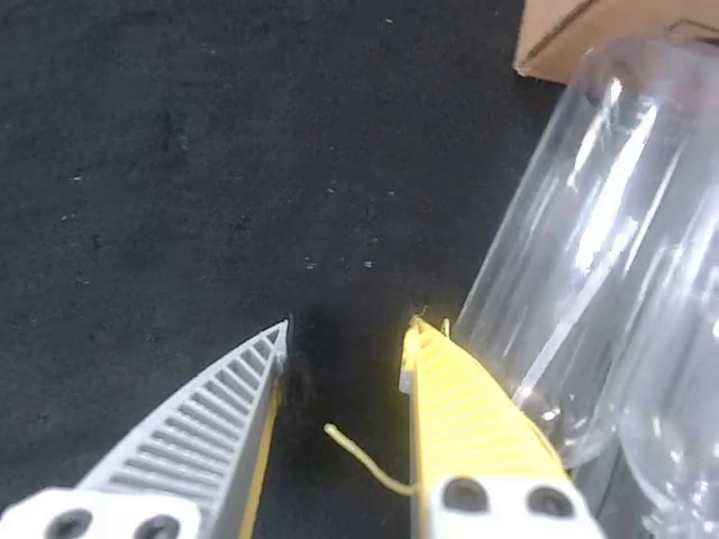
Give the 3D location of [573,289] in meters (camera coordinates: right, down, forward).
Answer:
(0.065, 0.008, 0.149)

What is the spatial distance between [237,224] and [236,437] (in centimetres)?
6.8

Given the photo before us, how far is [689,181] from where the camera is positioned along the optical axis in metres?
0.149

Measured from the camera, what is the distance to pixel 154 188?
144mm

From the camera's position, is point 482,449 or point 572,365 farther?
point 572,365

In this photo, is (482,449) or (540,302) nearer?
(482,449)

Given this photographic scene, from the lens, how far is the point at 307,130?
14.8 cm

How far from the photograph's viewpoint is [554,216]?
0.499 feet

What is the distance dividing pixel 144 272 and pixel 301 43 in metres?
0.080

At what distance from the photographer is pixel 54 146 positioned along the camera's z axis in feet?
0.465

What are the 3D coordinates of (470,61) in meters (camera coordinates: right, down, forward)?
(0.037, -0.061, 0.154)

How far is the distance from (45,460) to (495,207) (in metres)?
0.144

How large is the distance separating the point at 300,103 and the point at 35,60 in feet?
0.243

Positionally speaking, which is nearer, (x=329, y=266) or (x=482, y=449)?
(x=482, y=449)

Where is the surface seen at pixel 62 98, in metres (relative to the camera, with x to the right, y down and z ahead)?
(-0.079, -0.046, 0.142)

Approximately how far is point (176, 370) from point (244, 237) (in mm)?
41

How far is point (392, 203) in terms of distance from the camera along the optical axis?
0.149 metres

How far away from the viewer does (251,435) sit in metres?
0.097

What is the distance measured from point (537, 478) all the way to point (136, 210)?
4.68 inches

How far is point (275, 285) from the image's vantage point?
0.476 ft

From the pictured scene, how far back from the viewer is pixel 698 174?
14.8 centimetres
